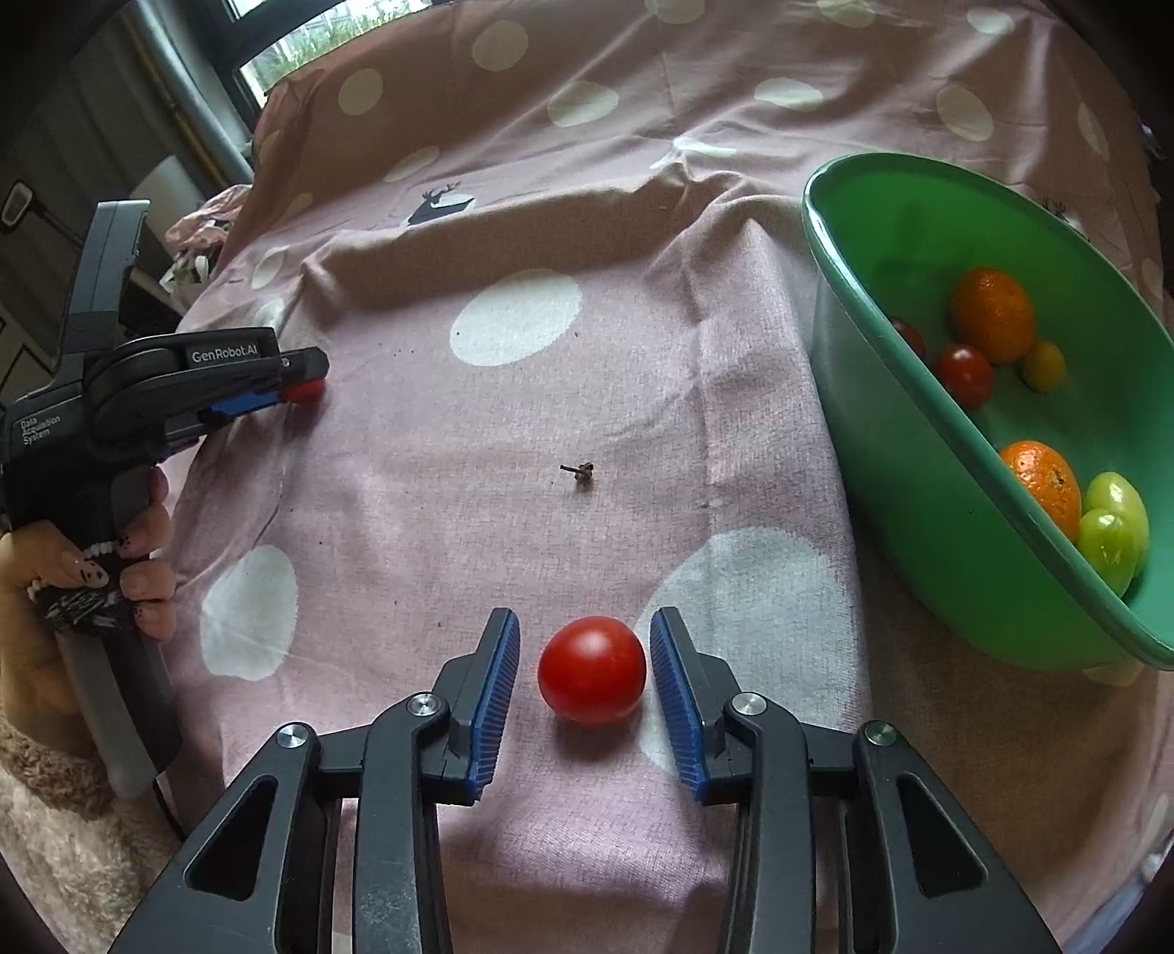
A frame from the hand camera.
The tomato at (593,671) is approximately 27 millimetres in width.
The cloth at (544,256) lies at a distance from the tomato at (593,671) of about 210 millimetres.
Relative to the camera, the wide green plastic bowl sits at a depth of 133 millimetres.
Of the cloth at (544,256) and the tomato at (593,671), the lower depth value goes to the tomato.
